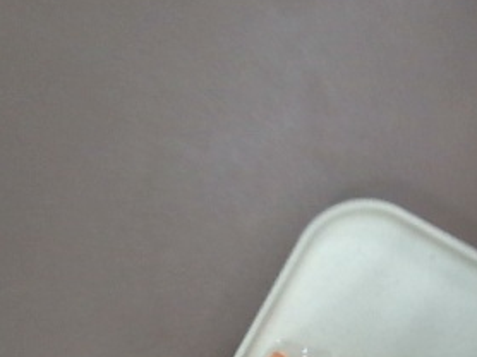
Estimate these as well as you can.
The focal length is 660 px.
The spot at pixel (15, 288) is 0.0 cm above the table.
